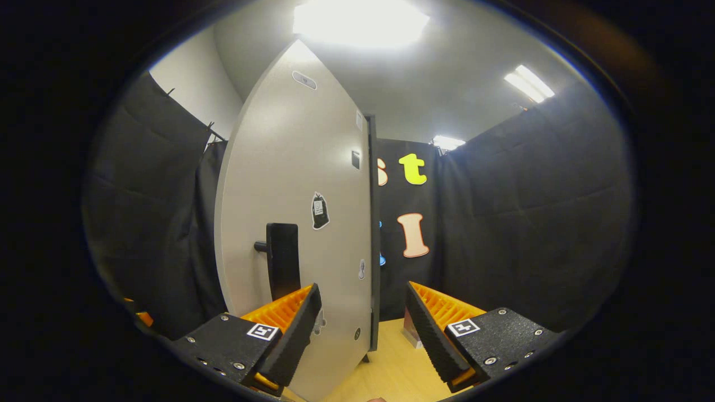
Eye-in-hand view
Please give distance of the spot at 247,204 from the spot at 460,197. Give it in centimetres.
113
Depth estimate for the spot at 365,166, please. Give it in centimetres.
41
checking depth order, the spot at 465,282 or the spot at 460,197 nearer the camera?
spot at 465,282
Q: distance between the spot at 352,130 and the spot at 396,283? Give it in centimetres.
91
